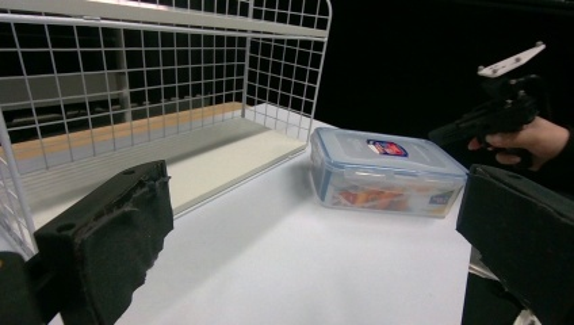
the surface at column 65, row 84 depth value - 37 centimetres.
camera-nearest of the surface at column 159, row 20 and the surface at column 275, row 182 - The surface at column 159, row 20.
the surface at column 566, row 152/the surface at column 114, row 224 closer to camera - The surface at column 114, row 224.
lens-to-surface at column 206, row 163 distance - 40 centimetres.
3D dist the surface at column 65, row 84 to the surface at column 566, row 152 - 67 centimetres.
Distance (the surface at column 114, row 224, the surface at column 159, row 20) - 20 centimetres.
